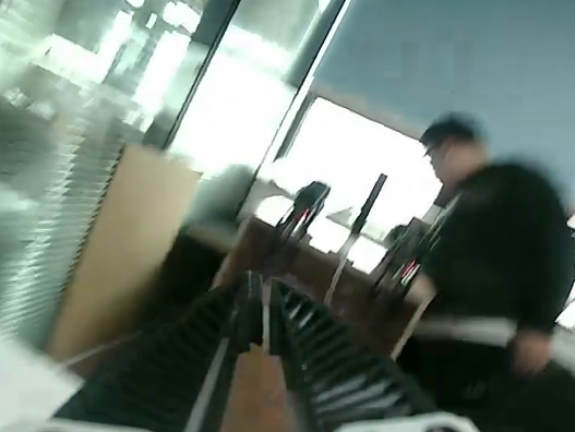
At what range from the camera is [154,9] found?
1.387 m

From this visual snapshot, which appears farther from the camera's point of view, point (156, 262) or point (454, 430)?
point (156, 262)

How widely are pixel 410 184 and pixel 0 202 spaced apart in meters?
2.231

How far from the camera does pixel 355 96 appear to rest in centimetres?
293.3

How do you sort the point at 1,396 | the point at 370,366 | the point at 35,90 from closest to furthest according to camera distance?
the point at 370,366
the point at 1,396
the point at 35,90

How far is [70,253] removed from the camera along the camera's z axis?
1.556 m

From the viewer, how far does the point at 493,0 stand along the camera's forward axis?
269.3 centimetres

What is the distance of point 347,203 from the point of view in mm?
3019

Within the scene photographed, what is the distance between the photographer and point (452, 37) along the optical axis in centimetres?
276.0

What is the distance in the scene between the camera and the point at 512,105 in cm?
269.2

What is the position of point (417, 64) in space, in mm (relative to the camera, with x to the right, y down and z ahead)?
(744, -866, 2821)

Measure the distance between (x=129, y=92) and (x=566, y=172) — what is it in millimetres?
2294

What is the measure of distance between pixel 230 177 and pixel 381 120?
101.5cm

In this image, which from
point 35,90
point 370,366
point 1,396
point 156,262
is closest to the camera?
point 370,366

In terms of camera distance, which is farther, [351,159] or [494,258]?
[351,159]

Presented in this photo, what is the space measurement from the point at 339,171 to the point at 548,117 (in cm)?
117.6

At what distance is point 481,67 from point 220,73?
5.273 ft

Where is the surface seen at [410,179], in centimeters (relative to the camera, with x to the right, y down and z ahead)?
(73.0, -21.6, 290.5)

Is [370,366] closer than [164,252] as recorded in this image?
Yes

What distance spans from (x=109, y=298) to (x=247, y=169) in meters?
0.980

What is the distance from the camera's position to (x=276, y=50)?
2211 millimetres

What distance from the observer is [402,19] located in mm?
2829

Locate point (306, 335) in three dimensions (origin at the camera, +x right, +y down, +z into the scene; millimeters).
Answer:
(4, 26, 108)
